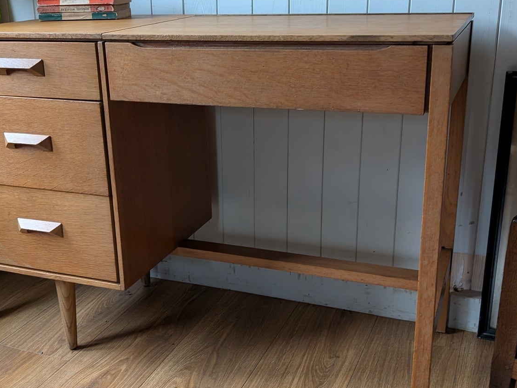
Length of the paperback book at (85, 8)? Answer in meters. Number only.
0.20
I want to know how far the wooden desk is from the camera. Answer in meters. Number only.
2.08
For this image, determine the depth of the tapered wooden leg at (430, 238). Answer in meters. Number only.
1.79
